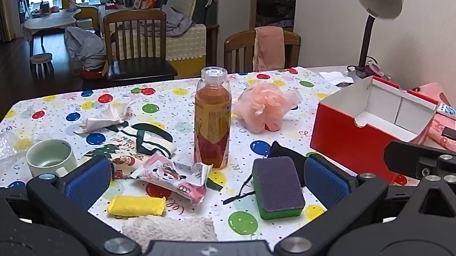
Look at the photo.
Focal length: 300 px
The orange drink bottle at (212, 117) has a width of 6.3 cm.
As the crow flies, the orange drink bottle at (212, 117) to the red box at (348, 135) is 26.1 cm.
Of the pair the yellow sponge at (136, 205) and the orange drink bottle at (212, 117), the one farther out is the orange drink bottle.
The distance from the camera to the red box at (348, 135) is 51.8 cm.
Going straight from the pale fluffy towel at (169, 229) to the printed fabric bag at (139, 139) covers 23.5 cm.
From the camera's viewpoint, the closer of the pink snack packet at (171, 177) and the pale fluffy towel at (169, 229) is the pale fluffy towel.
